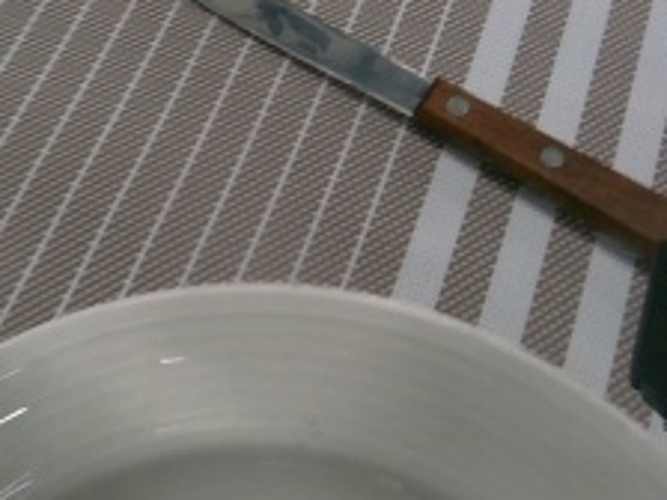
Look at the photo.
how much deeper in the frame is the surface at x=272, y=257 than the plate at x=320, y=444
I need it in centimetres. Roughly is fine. 4cm
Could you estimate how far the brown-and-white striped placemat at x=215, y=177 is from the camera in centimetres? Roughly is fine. 17cm
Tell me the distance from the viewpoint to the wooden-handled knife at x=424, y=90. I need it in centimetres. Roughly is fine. 19cm
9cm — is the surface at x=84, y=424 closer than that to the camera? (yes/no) no
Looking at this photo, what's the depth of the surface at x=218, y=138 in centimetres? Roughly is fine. 18cm
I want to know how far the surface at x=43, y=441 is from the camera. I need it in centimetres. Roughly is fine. 12cm
